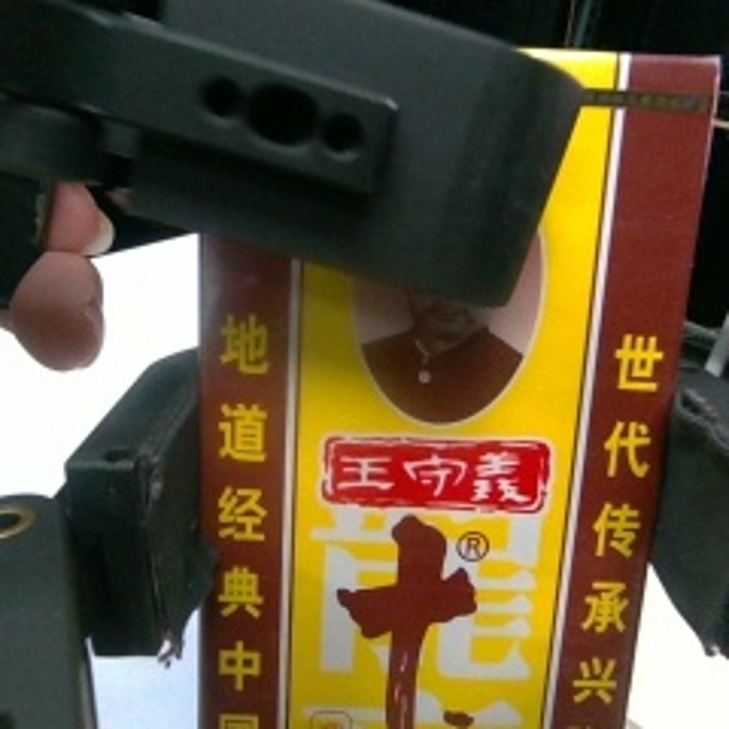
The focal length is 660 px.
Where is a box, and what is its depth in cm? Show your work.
Pixel: (435, 432)
Endpoints: (205, 390), (672, 390)
Size in the image = 672 - 205 = 467 px
True size ~ 5.2 cm
Depth = focal length * true size / size in the image = 660 * 5.2 / 467 = 7.3 cm
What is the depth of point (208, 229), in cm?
6.3
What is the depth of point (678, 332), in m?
0.072
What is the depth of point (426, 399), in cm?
7.2
